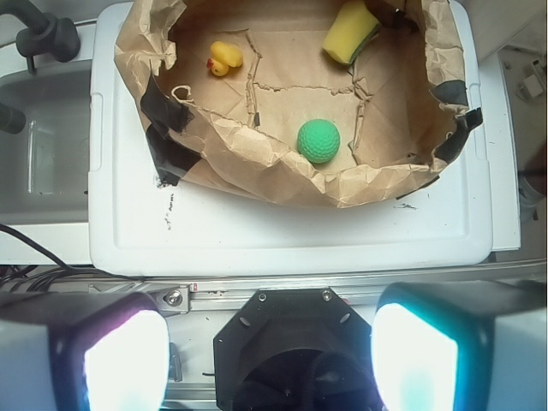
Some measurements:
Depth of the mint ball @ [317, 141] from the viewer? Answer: roughly 10.3 inches
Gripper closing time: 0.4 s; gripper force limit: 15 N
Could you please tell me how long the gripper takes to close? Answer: The gripper takes 0.4 s to close.
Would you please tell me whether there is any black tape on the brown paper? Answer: Yes, there is.
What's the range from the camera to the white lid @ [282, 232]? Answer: roughly 11.2 inches
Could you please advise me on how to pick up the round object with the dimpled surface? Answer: Close the gripper gently around its middle so that it doesn't roll away.
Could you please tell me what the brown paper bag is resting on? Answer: A white plastic surface
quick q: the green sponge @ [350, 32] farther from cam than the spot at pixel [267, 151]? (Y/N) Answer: Y
